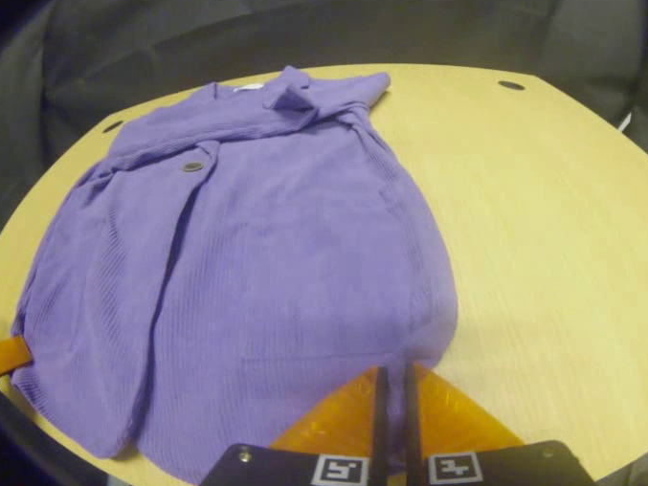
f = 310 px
> Guess how far the garment located at (249, 248) is from the lens.
a) 1.2 inches b) 2.3 inches c) 8.3 inches d) 4.3 inches
c
> Tell me if the surface at (279, 198) is nearer to the camera than 4.8 inches.
a) No b) Yes
a
> Estimate, in the real 3D scene, the distance from the wooden table located at (593, 219) to the garment located at (249, 248).
a) 7.8 inches b) 11.4 inches
b
> Determine the distance from the small button located at (193, 166) to the surface at (559, 146).
a) 35.0 inches b) 7.9 inches c) 3.7 inches d) 16.6 inches
d
> Which of the wooden table located at (593, 219) and the small button located at (193, 166) is at the greater distance from the camera?
a) the wooden table b) the small button
b
> From where this photo was taken, how far away is the surface at (261, 187)?
a) 15.1 inches b) 10.3 inches
b
